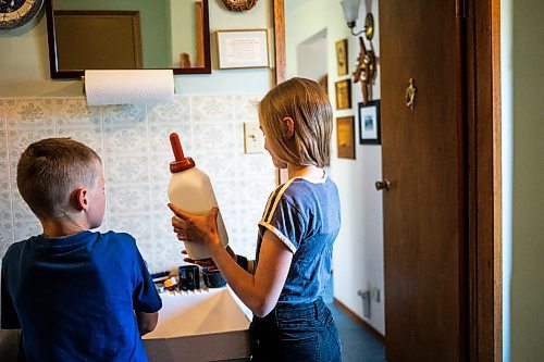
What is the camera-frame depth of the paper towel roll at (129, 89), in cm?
171.1
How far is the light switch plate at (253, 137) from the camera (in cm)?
190.8
